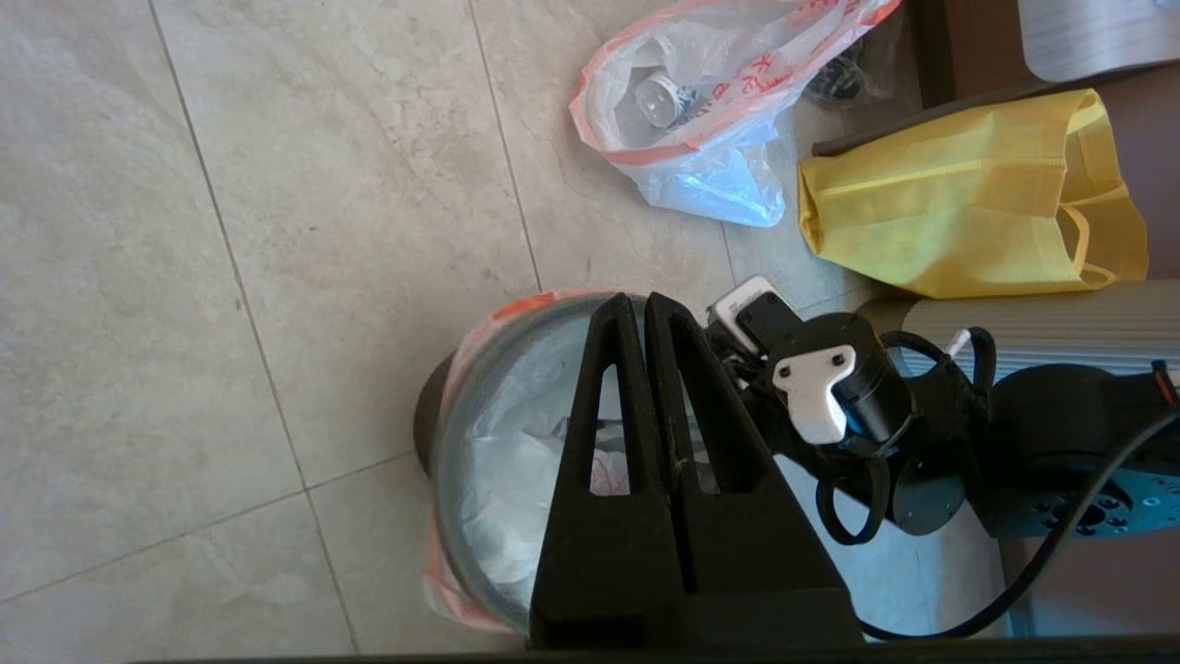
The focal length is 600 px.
the yellow bag measured width = 25 centimeters
the yellow bag range from camera = 76 centimeters
